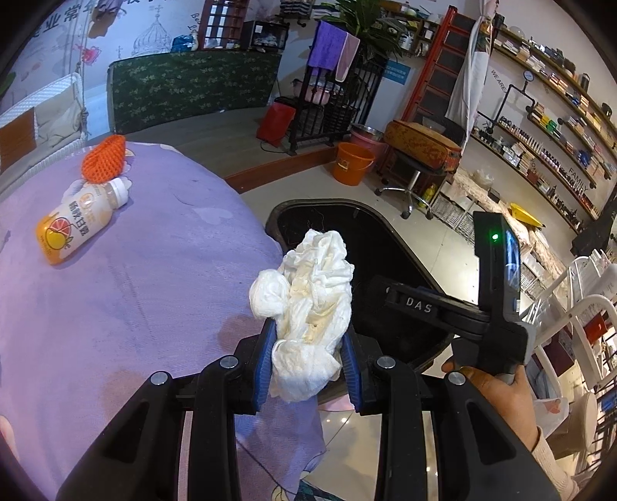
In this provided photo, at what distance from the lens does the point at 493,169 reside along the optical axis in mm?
1423

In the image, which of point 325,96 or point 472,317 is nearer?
point 472,317

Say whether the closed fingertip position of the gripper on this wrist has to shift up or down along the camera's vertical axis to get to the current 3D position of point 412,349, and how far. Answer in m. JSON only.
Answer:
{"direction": "down", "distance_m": 0.104}

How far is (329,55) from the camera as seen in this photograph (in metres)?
1.057

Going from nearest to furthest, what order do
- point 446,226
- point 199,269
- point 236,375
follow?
point 236,375
point 199,269
point 446,226

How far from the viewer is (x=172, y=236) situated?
20.9 cm

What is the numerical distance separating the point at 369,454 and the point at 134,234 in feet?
2.700

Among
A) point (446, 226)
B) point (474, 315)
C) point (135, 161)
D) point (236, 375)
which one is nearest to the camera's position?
point (236, 375)

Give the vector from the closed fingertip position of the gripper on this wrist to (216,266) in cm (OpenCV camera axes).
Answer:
(-8.3, -2.7, 6.8)

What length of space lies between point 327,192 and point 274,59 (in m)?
2.008

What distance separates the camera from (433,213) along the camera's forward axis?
172.1cm

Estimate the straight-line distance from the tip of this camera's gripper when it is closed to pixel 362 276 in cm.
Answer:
32.2

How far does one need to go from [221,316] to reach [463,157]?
213.8 centimetres

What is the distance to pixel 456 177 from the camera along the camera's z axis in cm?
145.4

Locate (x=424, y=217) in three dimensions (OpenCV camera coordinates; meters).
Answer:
(0.880, -0.314, 1.671)

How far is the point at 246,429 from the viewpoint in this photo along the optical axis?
0.120 m

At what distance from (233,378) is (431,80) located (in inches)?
84.51

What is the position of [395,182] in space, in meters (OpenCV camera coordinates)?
(0.717, -0.643, 1.856)

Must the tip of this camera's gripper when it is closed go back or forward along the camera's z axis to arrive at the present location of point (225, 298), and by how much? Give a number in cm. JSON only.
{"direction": "forward", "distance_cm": 5.1}

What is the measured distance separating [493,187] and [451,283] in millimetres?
1062

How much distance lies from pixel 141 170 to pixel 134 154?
0.211 feet

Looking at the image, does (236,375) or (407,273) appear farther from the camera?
(407,273)

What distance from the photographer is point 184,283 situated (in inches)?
7.07

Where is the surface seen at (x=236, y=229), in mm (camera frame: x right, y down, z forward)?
(-75, -29, 229)

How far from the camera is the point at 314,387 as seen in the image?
0.301 feet

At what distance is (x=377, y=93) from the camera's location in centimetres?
178.2

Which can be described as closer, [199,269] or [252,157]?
[199,269]
